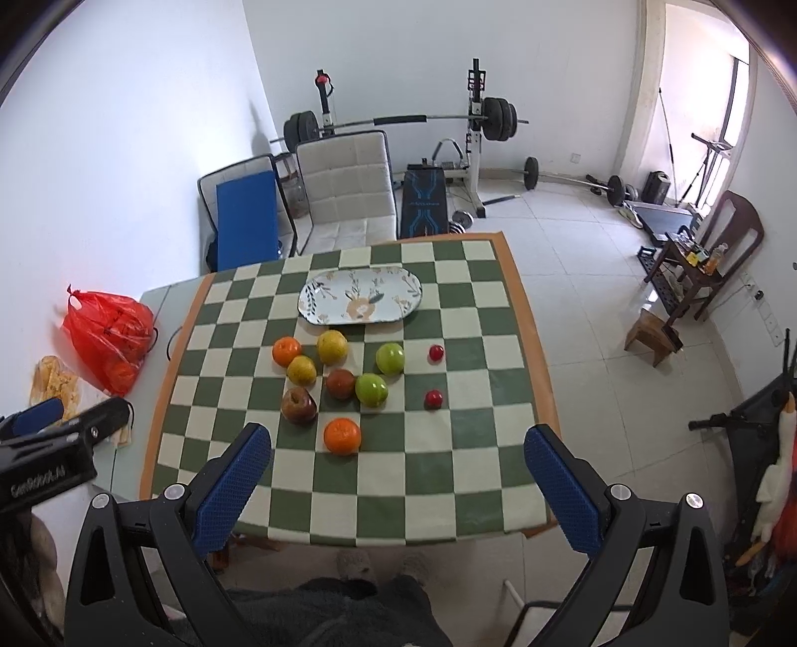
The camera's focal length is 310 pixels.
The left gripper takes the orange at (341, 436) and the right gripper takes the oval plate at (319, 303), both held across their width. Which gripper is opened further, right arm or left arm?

right arm

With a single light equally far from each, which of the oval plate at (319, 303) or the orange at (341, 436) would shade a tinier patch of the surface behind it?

the orange

